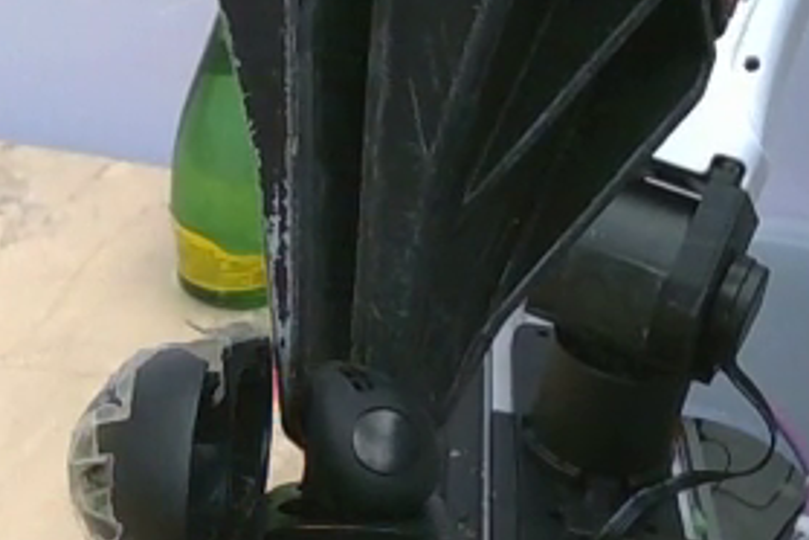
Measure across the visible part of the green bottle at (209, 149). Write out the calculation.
Real size: about 12.4 cm
Endpoints: (200, 55), (225, 307)
Size in pixels = sqrt((225 - 200)^2 + (307 - 55)^2) = 253 px
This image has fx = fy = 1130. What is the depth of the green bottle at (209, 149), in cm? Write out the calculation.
Depth = focal length * real size / size in pixels = 1130 * 12.4 / 253 = 55.4 cm
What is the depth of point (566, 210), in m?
0.163
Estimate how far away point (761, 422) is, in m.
0.559
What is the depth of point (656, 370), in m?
0.445
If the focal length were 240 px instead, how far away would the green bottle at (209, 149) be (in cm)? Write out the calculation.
Depth = focal length * real size / size in pixels = 240 * 12.4 / 253 = 11.8 cm
